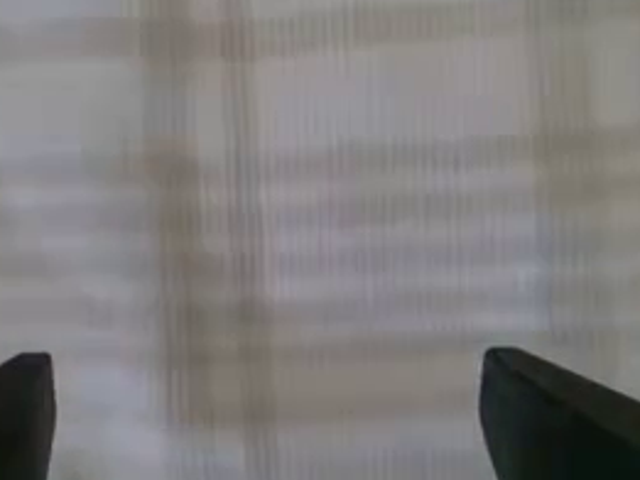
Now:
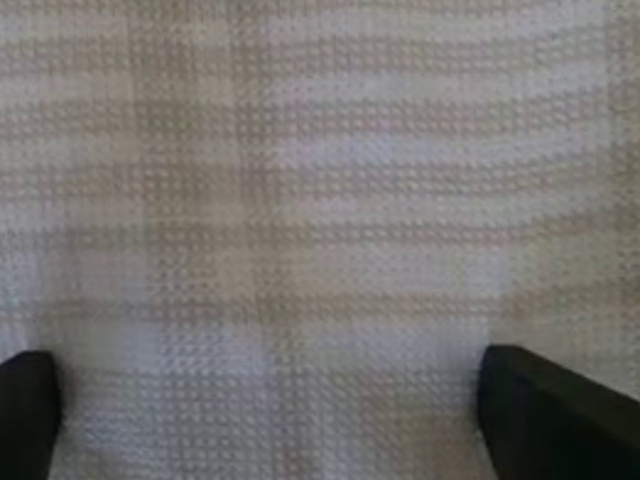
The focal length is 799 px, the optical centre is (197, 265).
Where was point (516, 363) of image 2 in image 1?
on the gripper
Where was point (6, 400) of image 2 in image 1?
on the gripper
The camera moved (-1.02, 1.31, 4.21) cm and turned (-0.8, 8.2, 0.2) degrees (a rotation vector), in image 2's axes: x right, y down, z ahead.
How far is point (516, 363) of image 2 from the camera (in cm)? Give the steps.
Match in image 1: it moves with the camera, so can't triangulate
Depth by eye ≈ 9.9 cm
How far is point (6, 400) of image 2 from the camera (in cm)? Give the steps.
Match in image 1: it moves with the camera, so can't triangulate
Depth by eye ≈ 8.7 cm
